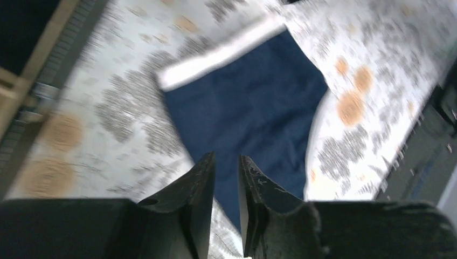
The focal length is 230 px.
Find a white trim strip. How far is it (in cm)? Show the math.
Location: (186, 71)
Opposite edges: (218, 47), (227, 64)
Size in the image = √((227 - 218)² + (64 - 47)²) = 19 px
Actual size ≈ 1.9 cm
Distance = focal length × actual size / size in the image = 230 × 1.9 / 19 = 23.0 cm
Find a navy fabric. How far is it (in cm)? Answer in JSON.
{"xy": [242, 111], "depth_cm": 23.7}
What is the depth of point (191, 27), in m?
0.22
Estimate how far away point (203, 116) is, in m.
0.22
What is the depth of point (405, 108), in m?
0.32
